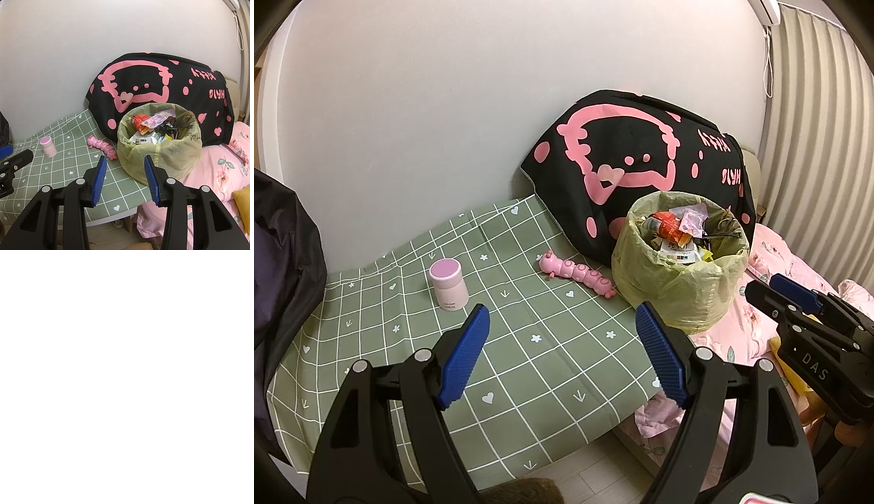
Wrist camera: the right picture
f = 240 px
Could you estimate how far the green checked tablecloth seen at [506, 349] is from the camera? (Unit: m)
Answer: Roughly 0.294 meters from the viewpoint.
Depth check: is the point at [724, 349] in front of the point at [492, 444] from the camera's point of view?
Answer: no
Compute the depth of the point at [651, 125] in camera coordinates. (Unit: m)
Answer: Estimated at 0.477 meters.
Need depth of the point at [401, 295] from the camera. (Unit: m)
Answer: Approximately 0.342 meters.
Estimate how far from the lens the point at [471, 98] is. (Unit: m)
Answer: 0.346 meters.
